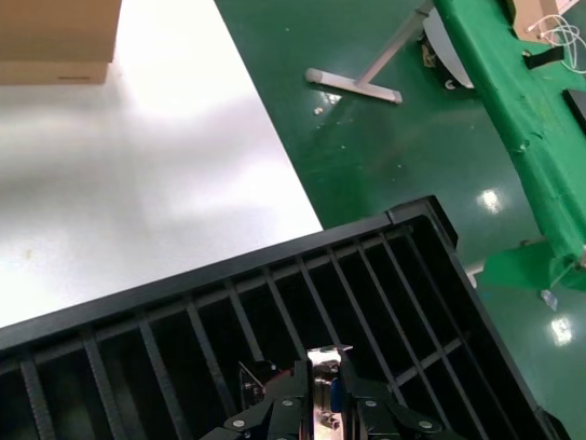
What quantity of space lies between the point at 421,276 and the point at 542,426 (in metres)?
0.196

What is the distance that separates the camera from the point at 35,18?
1.367ft

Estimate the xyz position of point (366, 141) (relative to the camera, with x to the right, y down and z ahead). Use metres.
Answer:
(0.323, -0.345, 1.868)

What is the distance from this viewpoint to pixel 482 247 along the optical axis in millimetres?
1943

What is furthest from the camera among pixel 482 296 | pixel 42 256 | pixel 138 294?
pixel 482 296

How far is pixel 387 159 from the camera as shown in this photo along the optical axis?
74.36 inches

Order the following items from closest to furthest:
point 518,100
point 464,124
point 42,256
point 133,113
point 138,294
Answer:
point 138,294 → point 42,256 → point 133,113 → point 518,100 → point 464,124

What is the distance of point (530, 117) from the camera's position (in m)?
1.076

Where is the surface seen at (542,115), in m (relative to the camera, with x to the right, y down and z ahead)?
(0.665, -0.278, 1.118)

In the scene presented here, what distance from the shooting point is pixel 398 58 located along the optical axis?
7.579 ft

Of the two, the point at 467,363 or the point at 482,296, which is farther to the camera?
the point at 482,296

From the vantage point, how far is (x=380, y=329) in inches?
17.64

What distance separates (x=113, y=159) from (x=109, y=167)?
0.014 metres

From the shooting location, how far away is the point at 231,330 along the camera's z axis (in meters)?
0.394

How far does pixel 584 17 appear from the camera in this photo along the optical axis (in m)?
4.851

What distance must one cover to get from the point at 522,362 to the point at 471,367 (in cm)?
156.3

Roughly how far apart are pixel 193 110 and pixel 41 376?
15.81 inches

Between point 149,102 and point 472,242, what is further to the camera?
point 472,242

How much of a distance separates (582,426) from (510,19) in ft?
5.466

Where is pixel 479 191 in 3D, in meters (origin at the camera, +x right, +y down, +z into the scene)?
(0.939, -0.144, 2.120)

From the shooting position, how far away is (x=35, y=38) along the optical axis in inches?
17.26

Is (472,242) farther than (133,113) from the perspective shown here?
Yes

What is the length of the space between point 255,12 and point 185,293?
1866 mm
